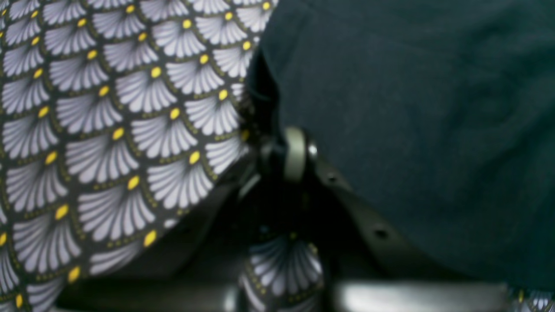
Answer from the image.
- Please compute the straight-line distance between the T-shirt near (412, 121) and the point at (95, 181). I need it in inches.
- 6.4in
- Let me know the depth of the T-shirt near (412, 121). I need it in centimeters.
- 13.3cm
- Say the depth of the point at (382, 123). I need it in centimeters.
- 13.2cm
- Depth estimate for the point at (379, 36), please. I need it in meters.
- 0.155m
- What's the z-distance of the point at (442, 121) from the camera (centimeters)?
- 13.4cm
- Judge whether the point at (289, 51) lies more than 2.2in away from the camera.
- yes
